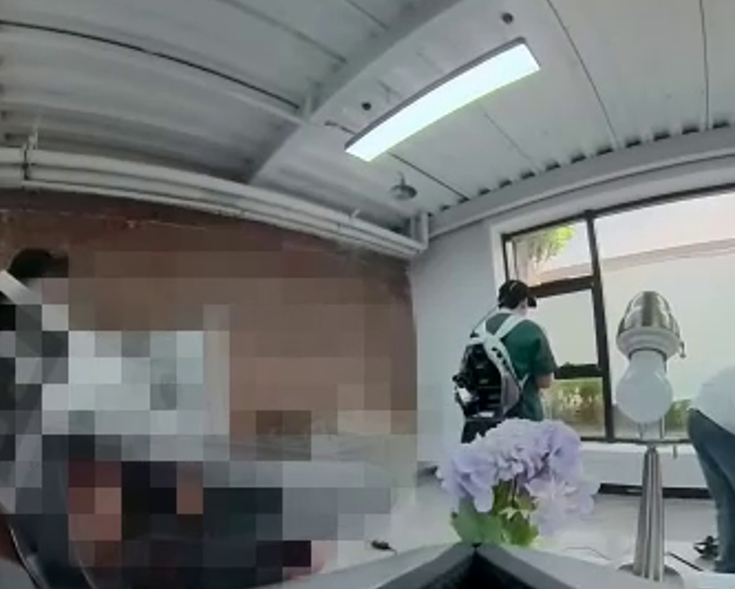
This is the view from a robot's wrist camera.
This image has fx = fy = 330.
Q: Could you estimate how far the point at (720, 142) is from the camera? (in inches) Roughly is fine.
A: Looking through the camera, the point at (720, 142) is about 62 inches away.
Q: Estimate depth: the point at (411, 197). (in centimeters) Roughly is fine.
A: The estimated depth of the point at (411, 197) from the camera is 265 centimeters.
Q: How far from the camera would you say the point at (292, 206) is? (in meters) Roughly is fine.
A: Looking through the camera, the point at (292, 206) is about 2.85 meters away.
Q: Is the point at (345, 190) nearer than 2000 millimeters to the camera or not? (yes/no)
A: no
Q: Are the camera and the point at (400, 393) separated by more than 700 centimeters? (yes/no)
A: no
